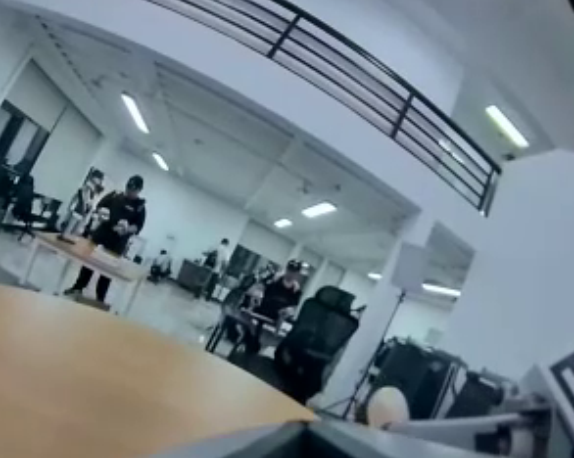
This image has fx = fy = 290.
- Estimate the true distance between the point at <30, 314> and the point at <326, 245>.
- 4.46 metres
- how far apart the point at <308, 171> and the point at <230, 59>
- 1.63 metres
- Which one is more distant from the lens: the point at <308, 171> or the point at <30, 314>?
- the point at <308, 171>
